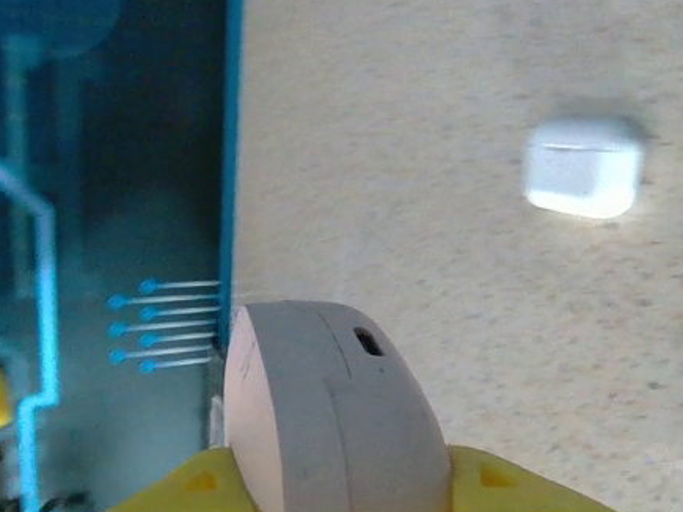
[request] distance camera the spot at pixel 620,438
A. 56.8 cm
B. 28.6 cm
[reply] B
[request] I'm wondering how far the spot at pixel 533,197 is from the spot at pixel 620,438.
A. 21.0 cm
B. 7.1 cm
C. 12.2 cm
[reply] C
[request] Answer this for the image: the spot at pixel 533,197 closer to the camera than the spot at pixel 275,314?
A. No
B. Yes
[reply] A
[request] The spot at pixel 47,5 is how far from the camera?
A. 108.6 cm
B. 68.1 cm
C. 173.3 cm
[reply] B
